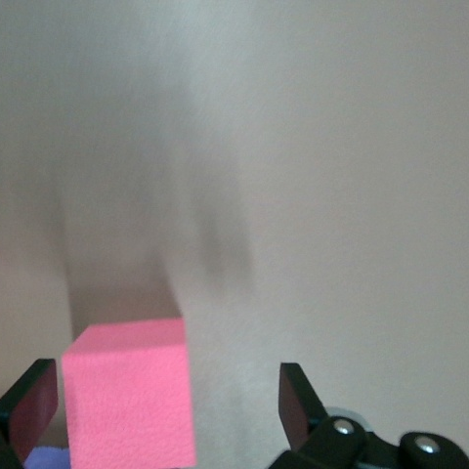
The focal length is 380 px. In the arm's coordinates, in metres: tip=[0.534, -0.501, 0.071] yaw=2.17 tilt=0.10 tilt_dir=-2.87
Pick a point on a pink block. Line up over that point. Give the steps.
Pink block: at (125, 368)
Where the gripper would land: (168, 381)
Gap right in the image: about -0.019 m
Gap up in the image: about 0.006 m
Image right, in the arm's axes = (cos(yaw), sin(yaw)) = (cos(2.17), sin(2.17)) = (-0.564, 0.826)
Image up, in the arm's axes = (-sin(yaw), cos(yaw)) = (-0.826, -0.564)
Move = gap right * image right + gap up * image up = -0.019 * (-0.564, 0.826) + 0.006 * (-0.826, -0.564) = (0.006, -0.019) m
Goal = tip + move = (0.534, -0.501) + (0.006, -0.019) = (0.540, -0.520) m
Length of the move = sqrt(0.006^2 + (-0.019)^2) = 0.01992 m
Lined up before moving (within 0.02 m)? 0.01992 < 0.02, so yes
